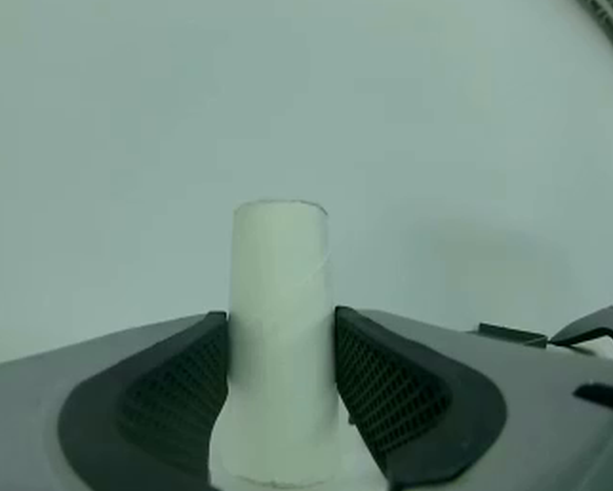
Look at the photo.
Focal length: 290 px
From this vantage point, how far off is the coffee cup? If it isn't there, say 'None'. None
depth of the slim pale tube
If it isn't there, say 'None'. 4.4 inches.
